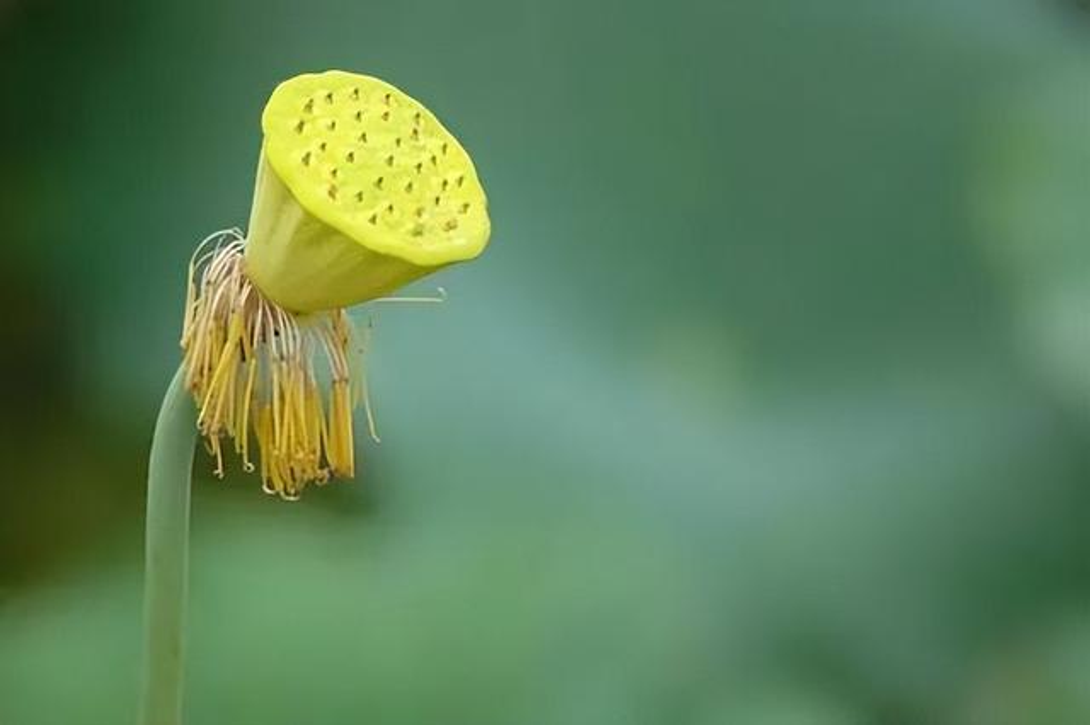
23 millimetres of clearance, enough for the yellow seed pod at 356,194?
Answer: No
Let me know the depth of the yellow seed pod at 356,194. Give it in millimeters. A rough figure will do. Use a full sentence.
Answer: The distance from the camera to the yellow seed pod at 356,194 is 514 millimetres.
